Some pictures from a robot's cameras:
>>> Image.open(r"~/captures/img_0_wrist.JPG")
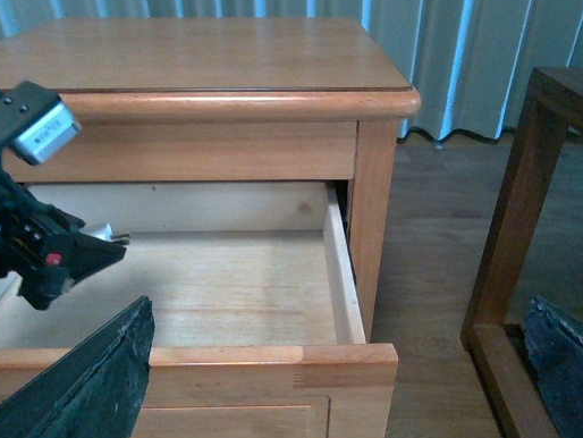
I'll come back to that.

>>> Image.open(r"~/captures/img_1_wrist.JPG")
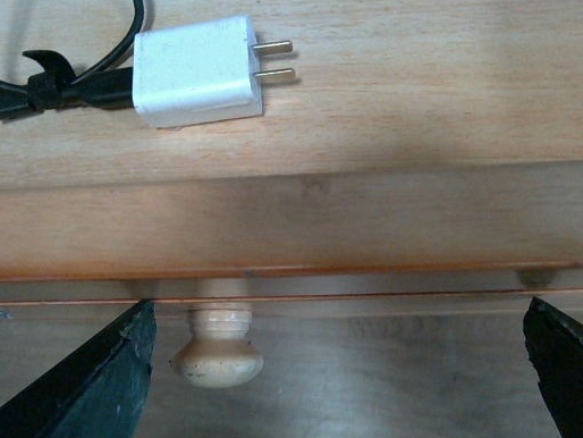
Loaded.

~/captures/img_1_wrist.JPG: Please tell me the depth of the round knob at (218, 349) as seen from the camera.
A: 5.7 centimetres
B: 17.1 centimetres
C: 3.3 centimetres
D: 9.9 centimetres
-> D
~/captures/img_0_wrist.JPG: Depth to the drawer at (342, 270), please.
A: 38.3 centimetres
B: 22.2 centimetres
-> A
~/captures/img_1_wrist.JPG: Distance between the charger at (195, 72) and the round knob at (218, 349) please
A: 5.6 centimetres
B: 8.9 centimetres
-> B
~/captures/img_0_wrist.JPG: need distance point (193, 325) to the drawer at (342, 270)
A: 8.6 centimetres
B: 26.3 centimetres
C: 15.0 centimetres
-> C
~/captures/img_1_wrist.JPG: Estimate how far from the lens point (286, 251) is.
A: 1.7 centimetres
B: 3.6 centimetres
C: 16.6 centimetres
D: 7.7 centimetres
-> D
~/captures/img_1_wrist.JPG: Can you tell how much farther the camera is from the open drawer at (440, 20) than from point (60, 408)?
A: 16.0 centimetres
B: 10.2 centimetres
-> B
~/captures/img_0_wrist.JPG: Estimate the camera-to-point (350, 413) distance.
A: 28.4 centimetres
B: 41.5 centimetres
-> A
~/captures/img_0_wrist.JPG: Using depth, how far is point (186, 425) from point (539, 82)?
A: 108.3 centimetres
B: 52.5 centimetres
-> B
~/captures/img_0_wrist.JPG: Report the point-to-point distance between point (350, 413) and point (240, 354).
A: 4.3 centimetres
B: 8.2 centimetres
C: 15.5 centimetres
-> B
